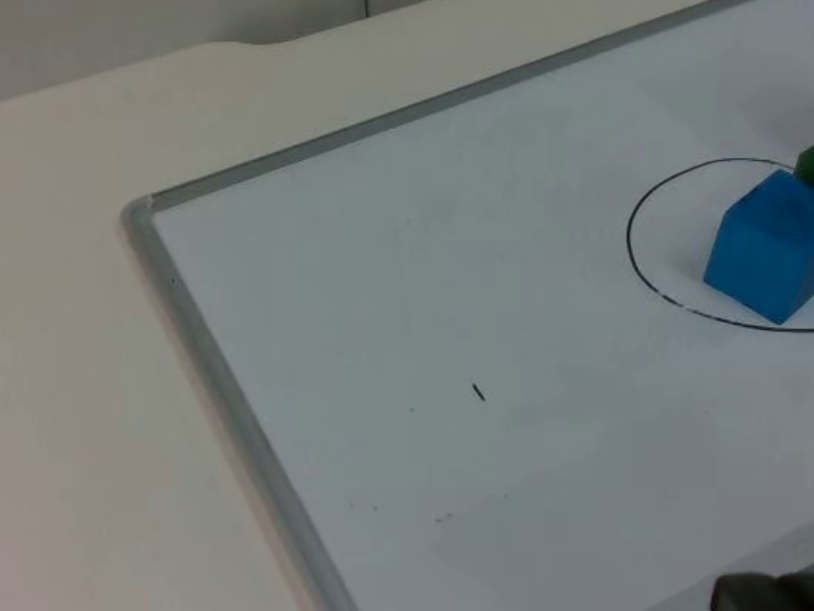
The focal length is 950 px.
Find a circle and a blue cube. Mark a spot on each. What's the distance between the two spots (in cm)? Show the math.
Circle: pixel (672, 224), depth ≈ 56.2 cm
Blue cube: pixel (783, 239), depth ≈ 47.5 cm
Offset in the image plane ≈ 3.8 cm
Depth offset = 56.2 - 47.5 = 8.7 cm
Distance = √(offset in the image plane² + depth offset²) = √(3.8² + 8.7²) = 9.5 cm
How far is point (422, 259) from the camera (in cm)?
55.4
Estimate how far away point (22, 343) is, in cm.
52.8
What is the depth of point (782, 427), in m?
0.47
